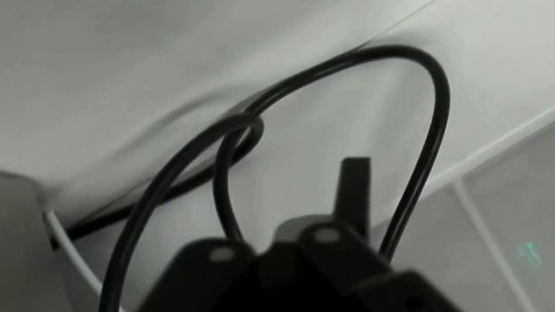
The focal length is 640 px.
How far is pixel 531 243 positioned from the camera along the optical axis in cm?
35.1

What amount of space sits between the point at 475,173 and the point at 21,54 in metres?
0.247

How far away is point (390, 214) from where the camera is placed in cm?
38.1

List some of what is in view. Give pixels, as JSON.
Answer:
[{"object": "looped black cable", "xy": [440, 98]}]

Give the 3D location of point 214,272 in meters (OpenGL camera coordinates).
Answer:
(-0.010, -0.019, -0.111)

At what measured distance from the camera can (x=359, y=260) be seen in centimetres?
11.3

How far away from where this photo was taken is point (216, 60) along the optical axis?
0.367 meters

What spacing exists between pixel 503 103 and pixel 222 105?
0.173 m

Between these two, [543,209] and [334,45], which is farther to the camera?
[334,45]

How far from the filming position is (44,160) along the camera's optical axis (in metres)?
0.395

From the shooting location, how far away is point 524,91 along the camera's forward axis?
36.6 centimetres

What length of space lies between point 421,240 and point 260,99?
0.432 ft

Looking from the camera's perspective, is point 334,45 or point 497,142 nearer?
point 497,142

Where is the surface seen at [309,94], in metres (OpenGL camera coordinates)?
(0.021, 0.040, -0.416)

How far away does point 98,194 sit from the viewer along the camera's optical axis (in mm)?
439

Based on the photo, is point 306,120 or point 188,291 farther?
point 306,120

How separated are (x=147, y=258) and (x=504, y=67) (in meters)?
0.258

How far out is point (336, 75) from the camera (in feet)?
1.357
